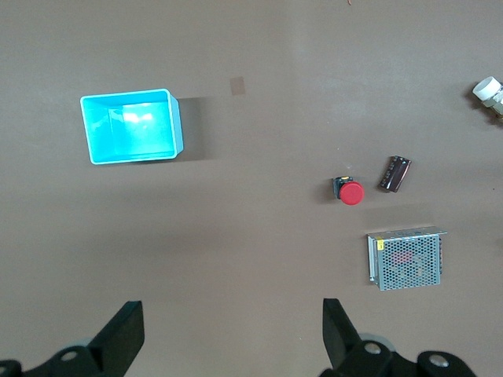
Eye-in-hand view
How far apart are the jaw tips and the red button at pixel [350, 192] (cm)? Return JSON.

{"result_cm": 36.9}

